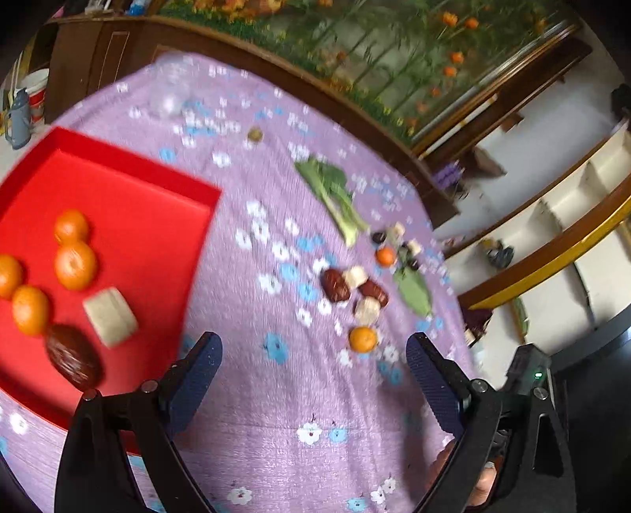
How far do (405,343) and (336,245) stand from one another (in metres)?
0.18

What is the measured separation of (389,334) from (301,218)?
20.5 centimetres

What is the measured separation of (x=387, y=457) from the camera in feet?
0.71

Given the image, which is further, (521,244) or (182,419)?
(521,244)

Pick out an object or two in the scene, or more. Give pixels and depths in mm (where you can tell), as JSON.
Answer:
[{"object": "dark date", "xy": [74, 355]}, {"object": "red tray", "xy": [130, 220], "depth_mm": 174}]

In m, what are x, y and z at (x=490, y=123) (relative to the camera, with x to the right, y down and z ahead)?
(1.202, -0.974, 1.109)

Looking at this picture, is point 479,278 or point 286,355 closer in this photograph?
point 286,355

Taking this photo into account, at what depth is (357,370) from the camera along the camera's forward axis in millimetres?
259

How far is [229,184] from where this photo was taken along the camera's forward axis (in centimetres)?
27.6

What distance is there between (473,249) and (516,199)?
0.57 metres

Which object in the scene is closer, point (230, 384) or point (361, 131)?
point (230, 384)

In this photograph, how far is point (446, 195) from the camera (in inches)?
58.29

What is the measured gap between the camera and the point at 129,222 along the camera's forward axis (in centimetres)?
17.3

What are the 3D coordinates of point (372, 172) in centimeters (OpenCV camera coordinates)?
(15.4, -25.1, 60.7)

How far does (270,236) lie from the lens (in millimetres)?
276

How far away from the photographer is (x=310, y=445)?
7.08 inches

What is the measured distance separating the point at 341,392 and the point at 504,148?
213.2 centimetres

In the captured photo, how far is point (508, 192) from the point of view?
50.76 inches
